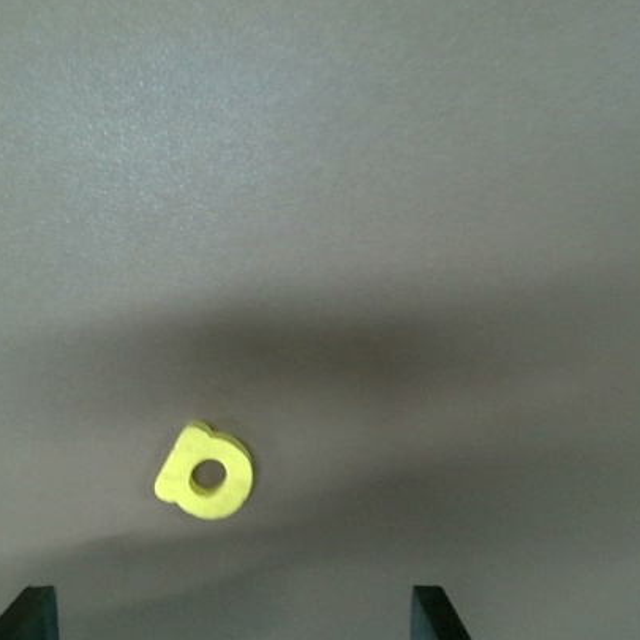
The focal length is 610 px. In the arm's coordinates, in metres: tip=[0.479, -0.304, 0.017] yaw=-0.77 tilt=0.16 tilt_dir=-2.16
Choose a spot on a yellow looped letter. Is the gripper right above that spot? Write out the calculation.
Yellow looped letter: pixel (203, 471)
Where the gripper would land: (237, 550)
Offset right in the picture ≈ -0.009 m
Offset up in the picture ≈ 0.026 m
Picture right, in the arm's axes = (cos(yaw), sin(yaw)) = (cos(-0.77), sin(-0.77)) = (0.718, -0.696)
Picture up, in the arm's axes = (-sin(yaw), cos(yaw)) = (0.696, 0.718)
Move = offset right × picture right + offset up × picture up = -0.009 × (0.718, -0.696) + 0.026 × (0.696, 0.718) = (0.012, 0.025) m
New position = tip + move = (0.479, -0.304) + (0.012, 0.025) = (0.491, -0.279) m
Length of the move = √(0.012² + 0.025²) = 0.028 m
Lined up (within 0.02 m)? 0.028 ≥ 0.02, so no
